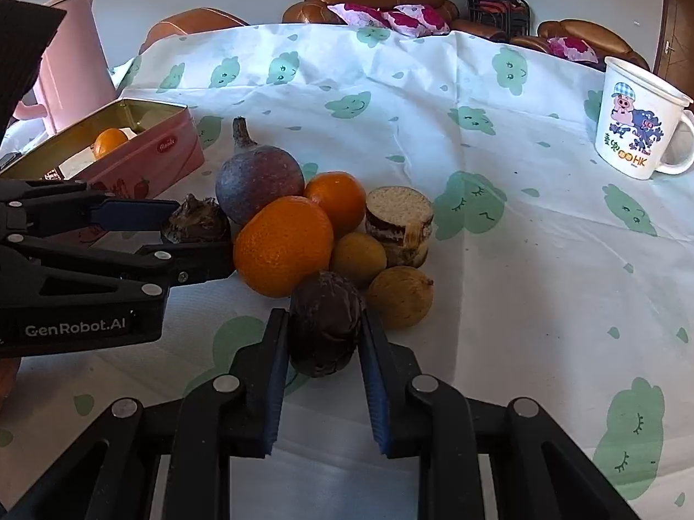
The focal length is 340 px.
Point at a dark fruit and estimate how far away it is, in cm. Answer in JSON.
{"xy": [327, 305], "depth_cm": 11.2}
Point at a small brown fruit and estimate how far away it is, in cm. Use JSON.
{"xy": [401, 293], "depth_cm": 12.6}
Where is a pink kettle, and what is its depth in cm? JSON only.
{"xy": [73, 86], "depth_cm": 37.4}
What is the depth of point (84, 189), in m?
0.154
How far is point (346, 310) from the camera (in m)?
0.111
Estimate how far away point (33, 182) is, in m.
0.132
